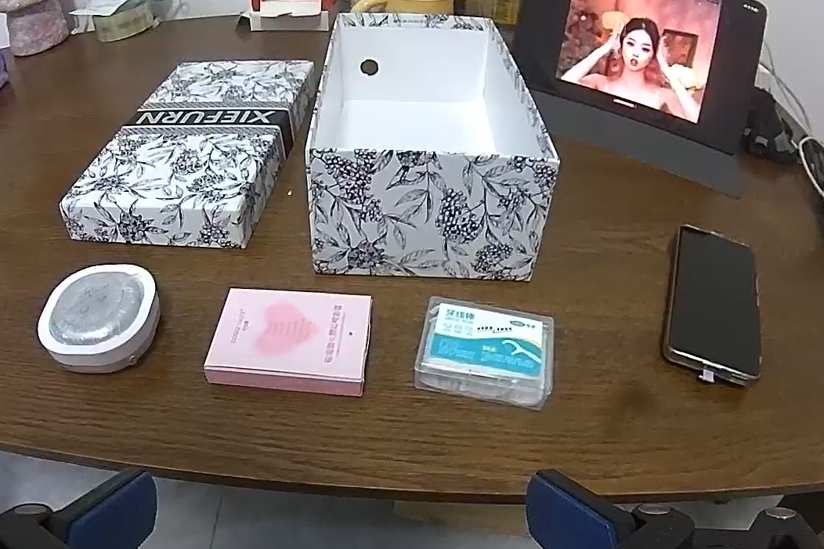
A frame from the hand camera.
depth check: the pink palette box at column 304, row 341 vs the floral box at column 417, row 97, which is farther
As for the pink palette box at column 304, row 341 and the floral box at column 417, row 97, the farther away is the floral box.
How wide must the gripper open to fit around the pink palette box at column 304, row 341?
Edge to edge, the pink palette box at column 304, row 341 spans 9.0 cm.
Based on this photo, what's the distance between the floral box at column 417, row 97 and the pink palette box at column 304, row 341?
The floral box at column 417, row 97 and the pink palette box at column 304, row 341 sit about 34.1 cm from each other.
